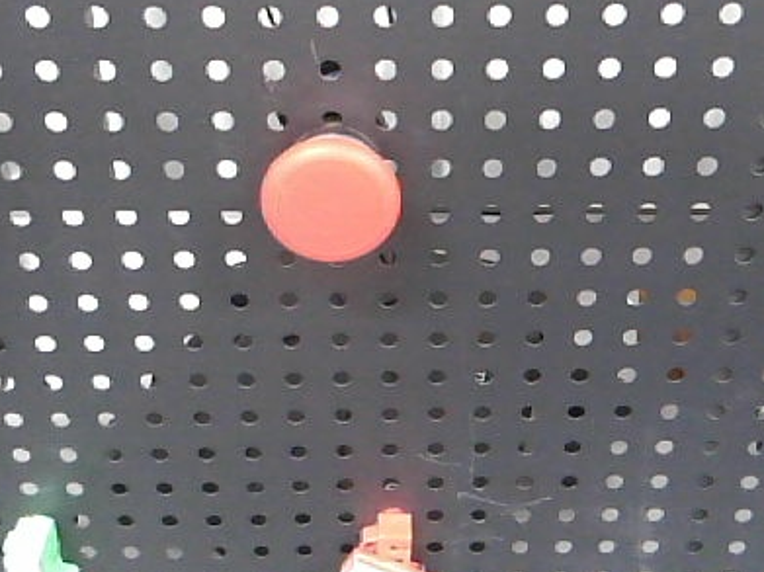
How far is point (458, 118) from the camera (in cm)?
27.8
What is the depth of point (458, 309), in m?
0.308
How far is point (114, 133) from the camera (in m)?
0.279
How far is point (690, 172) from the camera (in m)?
0.286
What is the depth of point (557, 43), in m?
0.267
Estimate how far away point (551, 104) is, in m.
0.275
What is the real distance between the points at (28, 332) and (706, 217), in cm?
21.8
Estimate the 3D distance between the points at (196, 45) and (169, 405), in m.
0.128
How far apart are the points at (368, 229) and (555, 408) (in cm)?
10.7
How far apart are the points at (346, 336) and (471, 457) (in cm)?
6.8
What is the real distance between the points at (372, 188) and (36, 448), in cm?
16.5
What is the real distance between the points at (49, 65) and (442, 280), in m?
0.133
